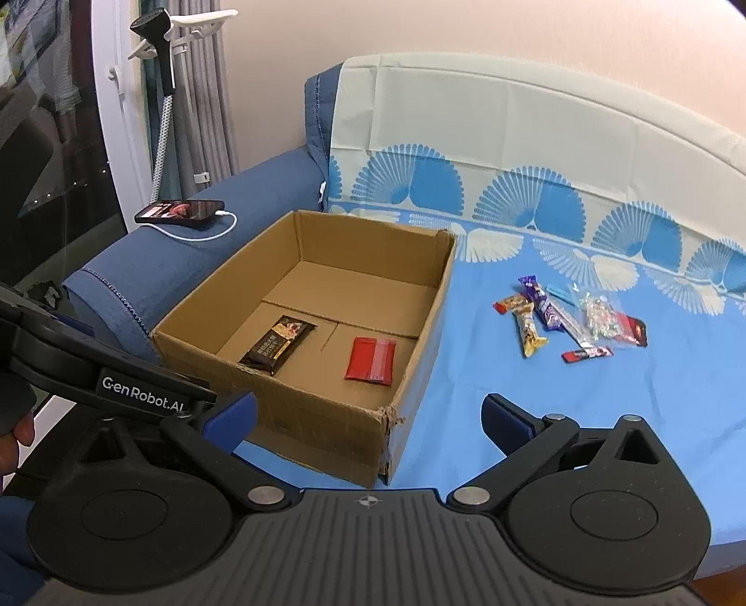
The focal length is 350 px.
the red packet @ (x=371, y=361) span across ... 5.5 centimeters
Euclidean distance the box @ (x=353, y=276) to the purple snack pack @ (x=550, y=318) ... 34.3 centimeters
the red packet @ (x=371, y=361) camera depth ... 43.6 centimeters
